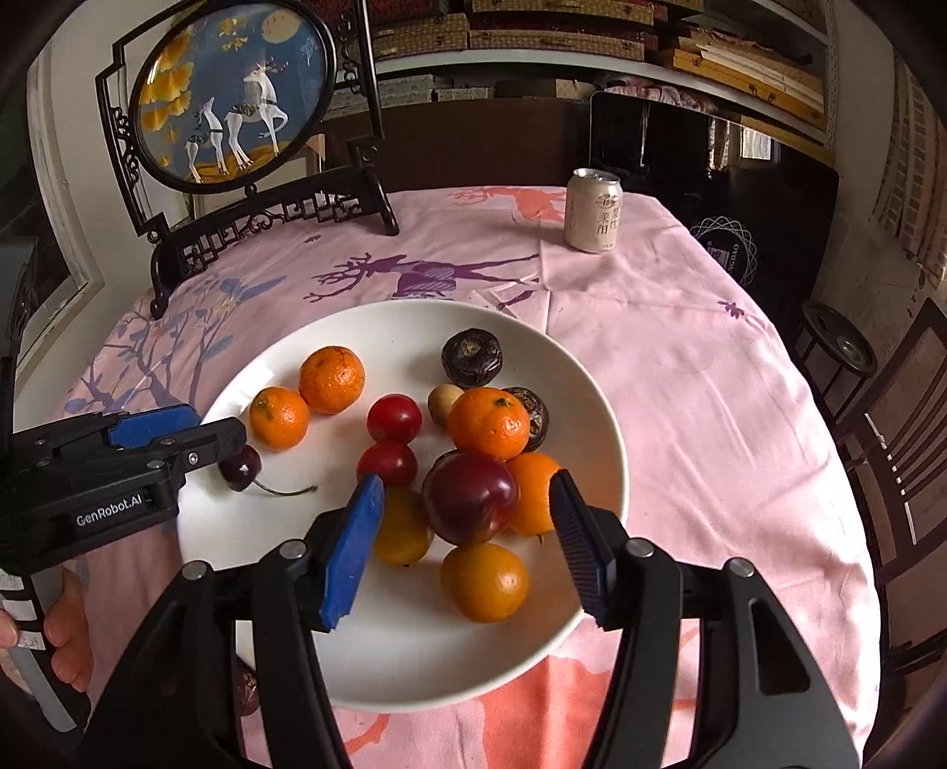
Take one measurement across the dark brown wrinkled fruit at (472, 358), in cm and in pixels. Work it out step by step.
True size ~ 3.9 cm
Edges: (444, 370), (500, 347)
Apparent size = sqrt((500 - 444)**2 + (370 - 347)**2) = 61 px
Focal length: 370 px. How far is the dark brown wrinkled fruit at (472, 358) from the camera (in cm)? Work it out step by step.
Distance = focal length * true size / apparent size = 370 * 3.9 / 61 = 23.7 cm
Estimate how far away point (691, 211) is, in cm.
189.9
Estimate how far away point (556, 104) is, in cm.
78.5
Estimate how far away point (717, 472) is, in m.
0.18
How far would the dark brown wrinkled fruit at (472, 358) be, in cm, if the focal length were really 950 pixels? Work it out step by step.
Distance = focal length * true size / apparent size = 950 * 3.9 / 61 = 60.7 cm
